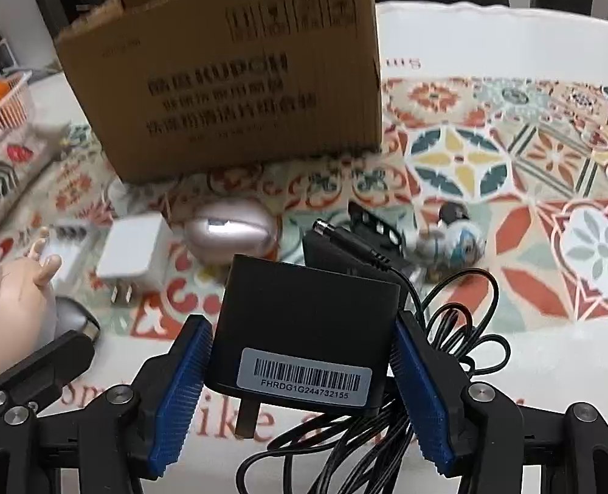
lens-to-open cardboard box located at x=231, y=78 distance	23 cm
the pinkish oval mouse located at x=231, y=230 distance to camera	22 cm
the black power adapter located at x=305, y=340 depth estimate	10 cm
